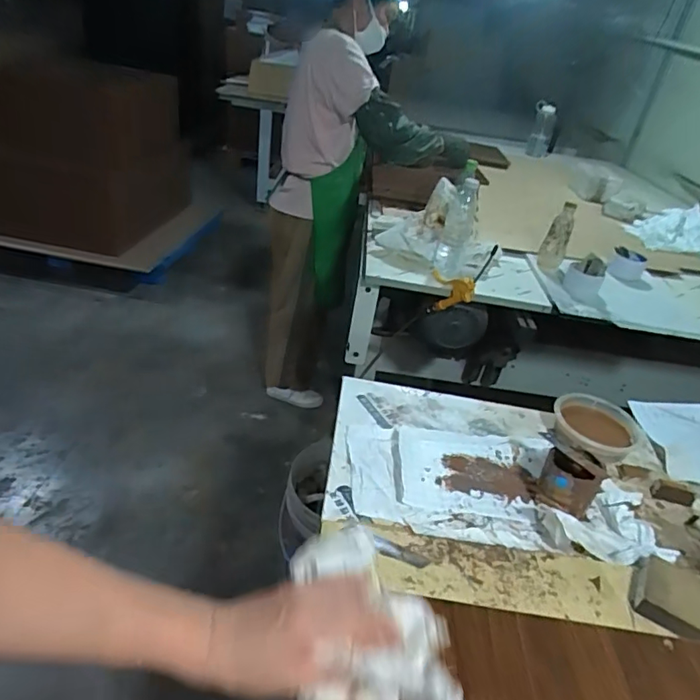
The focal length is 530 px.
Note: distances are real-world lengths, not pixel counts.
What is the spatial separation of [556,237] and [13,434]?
68.75 inches

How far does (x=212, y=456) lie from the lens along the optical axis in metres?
1.79

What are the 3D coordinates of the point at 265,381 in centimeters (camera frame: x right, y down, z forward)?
(-34.4, 13.0, 215.2)

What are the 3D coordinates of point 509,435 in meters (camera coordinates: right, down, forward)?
(0.239, 0.128, 0.790)

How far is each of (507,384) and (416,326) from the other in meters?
0.61

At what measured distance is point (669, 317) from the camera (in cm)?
122.2

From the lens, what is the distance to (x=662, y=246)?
168.1 cm

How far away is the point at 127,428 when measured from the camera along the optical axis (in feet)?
6.80

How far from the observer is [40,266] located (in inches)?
100.03

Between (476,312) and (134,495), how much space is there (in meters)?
1.18

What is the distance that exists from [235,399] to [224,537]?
2.187 ft

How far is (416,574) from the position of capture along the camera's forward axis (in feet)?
1.81

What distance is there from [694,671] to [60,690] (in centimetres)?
123.0

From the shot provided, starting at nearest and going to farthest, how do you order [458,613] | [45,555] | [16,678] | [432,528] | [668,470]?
[45,555], [458,613], [432,528], [668,470], [16,678]

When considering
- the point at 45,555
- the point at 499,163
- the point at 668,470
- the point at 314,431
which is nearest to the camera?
the point at 45,555

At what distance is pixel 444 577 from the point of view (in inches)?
21.78

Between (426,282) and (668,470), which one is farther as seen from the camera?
(426,282)

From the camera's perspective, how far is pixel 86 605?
34.2 cm

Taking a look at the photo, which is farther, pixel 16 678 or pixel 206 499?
pixel 206 499

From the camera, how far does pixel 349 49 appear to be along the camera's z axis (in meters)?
1.49

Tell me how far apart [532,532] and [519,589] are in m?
0.10

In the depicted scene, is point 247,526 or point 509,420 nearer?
point 509,420

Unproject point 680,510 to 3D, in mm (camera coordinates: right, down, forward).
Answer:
(451, 219, 718)
